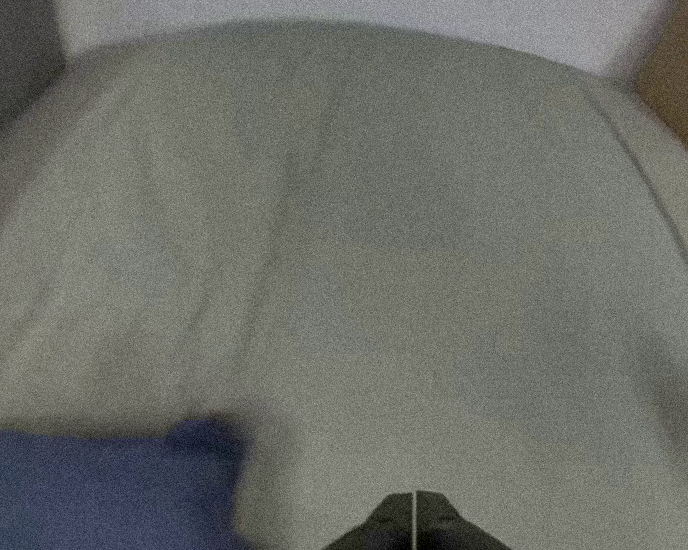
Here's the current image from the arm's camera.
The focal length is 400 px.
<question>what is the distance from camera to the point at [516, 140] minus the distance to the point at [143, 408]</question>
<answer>roughly 10.9 in</answer>
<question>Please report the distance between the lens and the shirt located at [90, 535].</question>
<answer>roughly 6.9 in</answer>
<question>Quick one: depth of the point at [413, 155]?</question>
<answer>roughly 17.6 in</answer>
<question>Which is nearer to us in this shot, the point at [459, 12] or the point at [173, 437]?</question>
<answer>the point at [173, 437]</answer>
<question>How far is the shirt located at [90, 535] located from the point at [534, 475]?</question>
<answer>roughly 11.5 in</answer>
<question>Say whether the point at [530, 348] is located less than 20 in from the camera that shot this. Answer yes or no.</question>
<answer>yes</answer>
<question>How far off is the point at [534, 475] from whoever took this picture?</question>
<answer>roughly 8.7 in</answer>
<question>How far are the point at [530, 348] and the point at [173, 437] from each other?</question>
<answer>roughly 10.7 in</answer>
